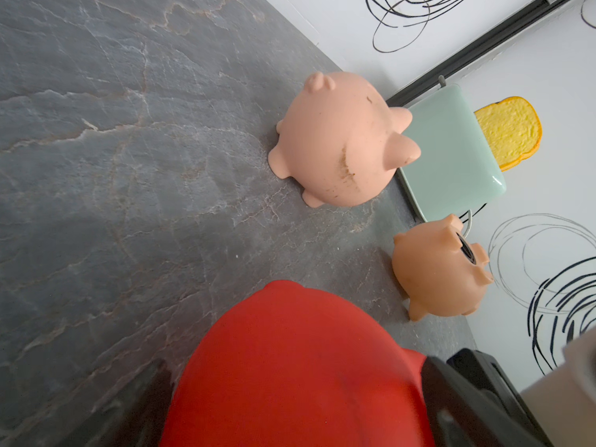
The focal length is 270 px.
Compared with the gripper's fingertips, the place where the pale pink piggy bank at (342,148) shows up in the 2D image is higher.
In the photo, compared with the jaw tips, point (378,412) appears lower.
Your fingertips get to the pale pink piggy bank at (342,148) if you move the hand 3.8 centimeters right, 3.6 centimeters up and 14.5 centimeters forward.
